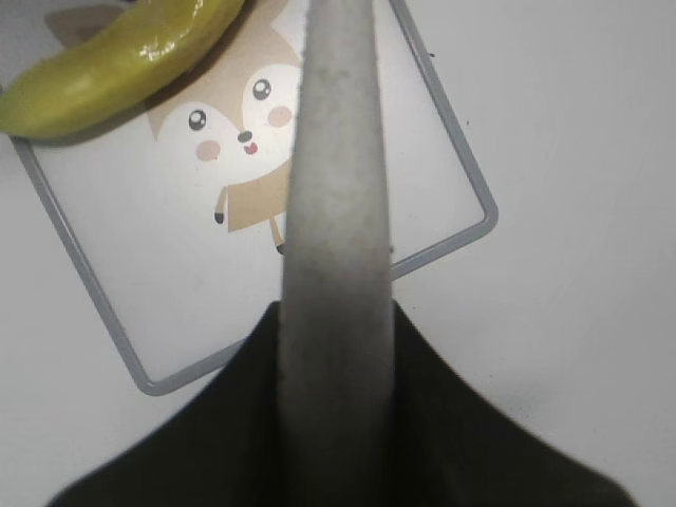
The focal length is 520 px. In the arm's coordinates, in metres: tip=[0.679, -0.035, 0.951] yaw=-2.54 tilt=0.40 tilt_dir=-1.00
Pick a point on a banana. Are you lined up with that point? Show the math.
Banana: pixel (117, 59)
Where the gripper would land: (335, 342)
Gap right in the picture: about -0.098 m
Gap up in the picture: about 0.105 m
Picture right, in the arm's axes = (cos(yaw), sin(yaw)) = (cos(-2.54), sin(-2.54)) = (-0.824, -0.566)
Picture up, in the arm's axes = (-sin(yaw), cos(yaw)) = (0.566, -0.824)
Move = gap right * picture right + gap up * picture up = -0.098 * (-0.824, -0.566) + 0.105 * (0.566, -0.824) = (0.140, -0.031) m
New position = tip + move = (0.679, -0.035) + (0.140, -0.031) = (0.819, -0.066) m
Distance to move = sqrt(0.140^2 + (-0.031)^2) = 0.143 m
Lined up (within 0.02 m)? 0.143 >= 0.02, so no
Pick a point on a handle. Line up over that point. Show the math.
Handle: pixel (335, 158)
Where the gripper would land: (335, 342)
Gap right in the picture: about -0.001 m
Gap up in the picture: about 0.037 m
Picture right, in the arm's axes = (cos(yaw), sin(yaw)) = (cos(-2.54), sin(-2.54)) = (-0.824, -0.566)
Picture up, in the arm's axes = (-sin(yaw), cos(yaw)) = (0.566, -0.824)
Move = gap right * picture right + gap up * picture up = -0.001 * (-0.824, -0.566) + 0.037 * (0.566, -0.824) = (0.022, -0.030) m
New position = tip + move = (0.679, -0.035) + (0.022, -0.030) = (0.701, -0.065) m
Distance to move = sqrt(0.022^2 + (-0.030)^2) = 0.037 m
Lined up to begin with (within 0.02 m)? 0.037 >= 0.02, so no
